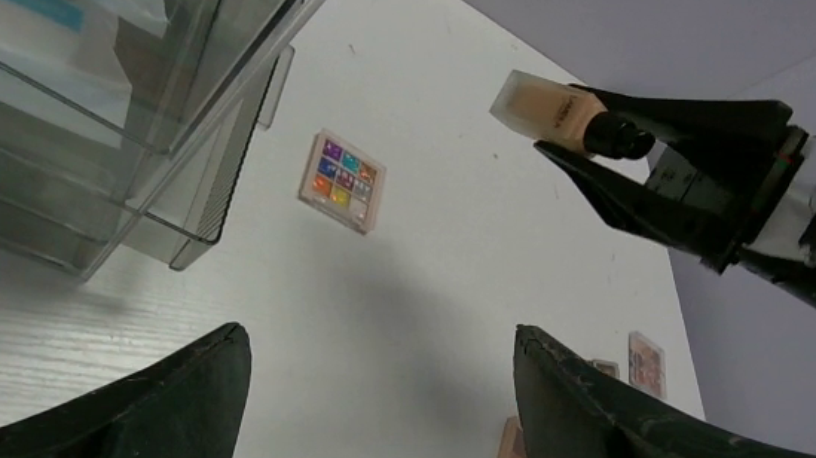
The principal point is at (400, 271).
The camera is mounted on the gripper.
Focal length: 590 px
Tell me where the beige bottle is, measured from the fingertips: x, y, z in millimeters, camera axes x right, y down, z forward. [93, -111, 193]
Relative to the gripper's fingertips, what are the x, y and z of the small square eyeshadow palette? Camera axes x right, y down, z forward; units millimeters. [-43, -93, 356]
